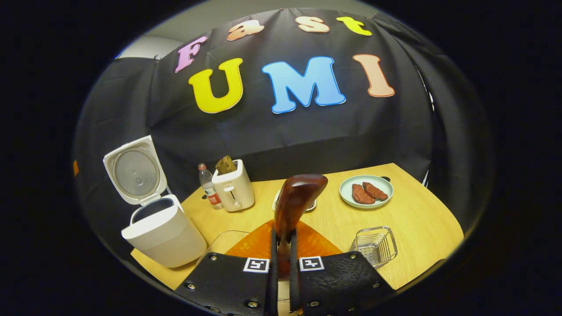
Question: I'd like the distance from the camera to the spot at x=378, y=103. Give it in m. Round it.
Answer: It's roughly 0.50 meters from the lens.

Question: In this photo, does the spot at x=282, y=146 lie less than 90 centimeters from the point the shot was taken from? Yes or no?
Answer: Yes.

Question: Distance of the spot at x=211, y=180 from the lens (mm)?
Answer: Roughly 497 millimeters from the viewpoint.

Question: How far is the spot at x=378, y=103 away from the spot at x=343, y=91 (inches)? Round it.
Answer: Somewhere around 7 inches.

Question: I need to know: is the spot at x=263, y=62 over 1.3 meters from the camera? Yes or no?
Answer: No.

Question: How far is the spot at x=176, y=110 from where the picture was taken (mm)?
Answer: Around 622 millimeters.

